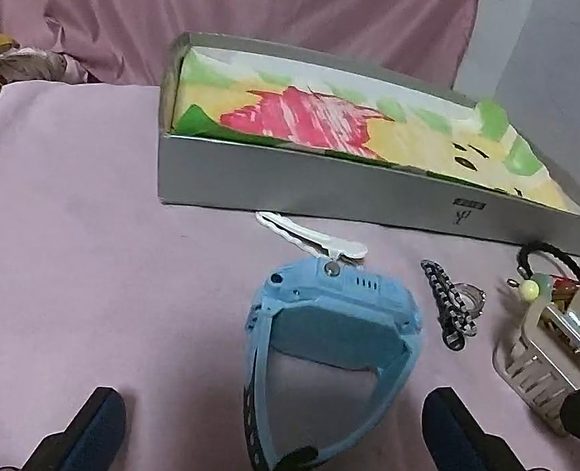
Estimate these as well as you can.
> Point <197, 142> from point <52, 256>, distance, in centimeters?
7.8 cm
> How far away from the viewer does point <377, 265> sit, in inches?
7.9 in
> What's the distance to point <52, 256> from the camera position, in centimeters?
15.1 cm
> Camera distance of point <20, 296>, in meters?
0.131 m
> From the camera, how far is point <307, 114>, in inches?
12.7 in
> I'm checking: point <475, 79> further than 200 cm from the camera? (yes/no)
no
